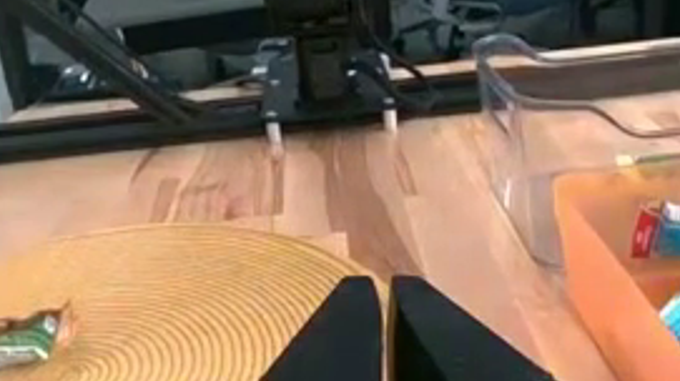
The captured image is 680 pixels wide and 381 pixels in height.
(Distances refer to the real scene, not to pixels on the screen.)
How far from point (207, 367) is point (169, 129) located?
0.391 m

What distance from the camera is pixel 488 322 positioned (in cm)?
44.0

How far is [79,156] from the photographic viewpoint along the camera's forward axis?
76.0cm

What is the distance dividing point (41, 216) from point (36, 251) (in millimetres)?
73

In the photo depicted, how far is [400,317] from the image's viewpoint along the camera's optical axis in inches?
3.61

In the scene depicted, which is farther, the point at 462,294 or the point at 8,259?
the point at 8,259

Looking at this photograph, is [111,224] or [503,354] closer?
[503,354]

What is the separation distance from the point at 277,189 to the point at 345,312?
55.0 cm

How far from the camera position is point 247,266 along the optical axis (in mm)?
521

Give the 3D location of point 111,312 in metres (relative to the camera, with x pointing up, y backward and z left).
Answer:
(-0.073, -0.487, 0.138)

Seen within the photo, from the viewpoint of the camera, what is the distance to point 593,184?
0.440m

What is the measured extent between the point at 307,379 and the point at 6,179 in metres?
0.723

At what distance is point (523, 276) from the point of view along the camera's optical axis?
0.482 meters

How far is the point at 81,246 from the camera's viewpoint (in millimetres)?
574

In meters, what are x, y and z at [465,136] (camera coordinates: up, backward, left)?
(0.047, -0.708, -0.107)

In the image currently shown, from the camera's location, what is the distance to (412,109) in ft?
2.524

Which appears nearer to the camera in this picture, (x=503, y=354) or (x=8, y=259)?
(x=503, y=354)

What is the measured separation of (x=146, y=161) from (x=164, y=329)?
30.0 centimetres

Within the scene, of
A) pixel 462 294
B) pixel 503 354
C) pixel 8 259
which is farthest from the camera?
pixel 8 259

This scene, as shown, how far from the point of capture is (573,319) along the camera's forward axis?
43.4 centimetres

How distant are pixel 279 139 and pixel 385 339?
2.136 ft

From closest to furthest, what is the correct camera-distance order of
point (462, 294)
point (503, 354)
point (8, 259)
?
point (503, 354) < point (462, 294) < point (8, 259)

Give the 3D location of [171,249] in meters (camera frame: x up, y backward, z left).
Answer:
(-0.040, -0.555, 0.116)
